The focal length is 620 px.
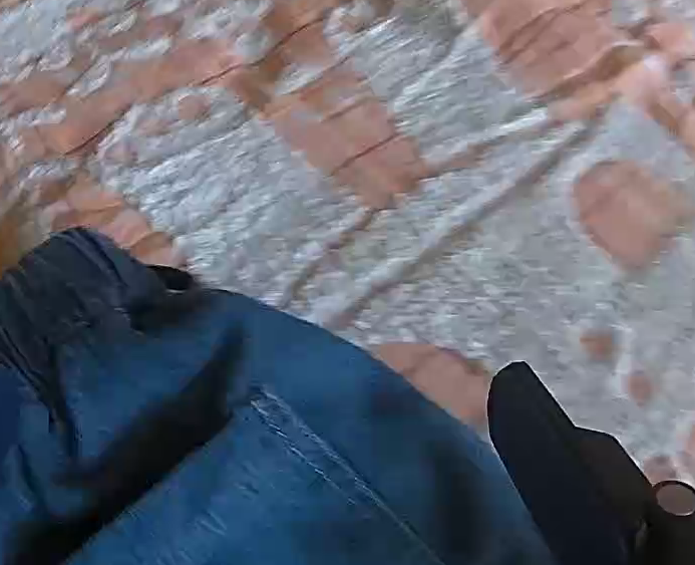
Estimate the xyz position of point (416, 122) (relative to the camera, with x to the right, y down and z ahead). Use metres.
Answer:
(0.030, -0.066, 0.252)

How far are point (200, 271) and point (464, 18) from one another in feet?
0.57

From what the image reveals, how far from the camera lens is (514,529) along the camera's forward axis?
0.15 meters

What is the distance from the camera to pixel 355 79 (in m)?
0.27

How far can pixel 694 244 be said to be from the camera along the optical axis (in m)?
0.23

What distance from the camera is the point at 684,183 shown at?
240 millimetres

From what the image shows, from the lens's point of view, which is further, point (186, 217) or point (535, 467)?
point (186, 217)

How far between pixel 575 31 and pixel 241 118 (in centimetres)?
17.3

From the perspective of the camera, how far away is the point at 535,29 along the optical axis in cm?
27.6

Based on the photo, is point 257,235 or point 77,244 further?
point 257,235

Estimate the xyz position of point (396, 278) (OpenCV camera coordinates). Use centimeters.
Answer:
(1.7, -0.1, 21.5)

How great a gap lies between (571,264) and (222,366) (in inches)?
5.39

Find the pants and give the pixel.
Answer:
(220, 546)

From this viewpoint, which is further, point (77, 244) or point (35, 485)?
point (77, 244)

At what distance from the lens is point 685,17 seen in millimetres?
302

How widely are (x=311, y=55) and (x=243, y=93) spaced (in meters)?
0.04

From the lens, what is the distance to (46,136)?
0.24 metres

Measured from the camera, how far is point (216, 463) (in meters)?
0.14
